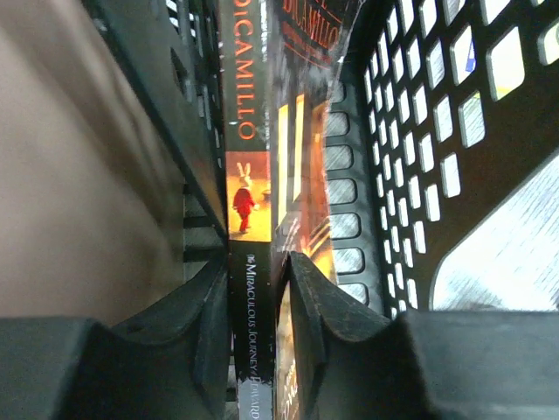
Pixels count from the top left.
Could you estimate how far pixel (300, 365) is from the camera, in inches? Roughly is fine. Just the number.
4

Could you estimate how far pixel (499, 302) is from the camera, in inches? Roughly is fine. Just the number.
10

Could you estimate how far pixel (332, 157) is from the camera, in inches? Roughly is fine. Just the number.
11

Could you estimate how far pixel (479, 172) is from the camera, in inches? Roughly is fine. Just the number.
5

Please compute the straight-line distance between pixel (463, 360) and pixel (332, 157). [inches] Roughly is fine. Just the number.
10

Tell me if pixel (435, 342) is nearer to the camera than 3 inches. Answer yes or no.
yes

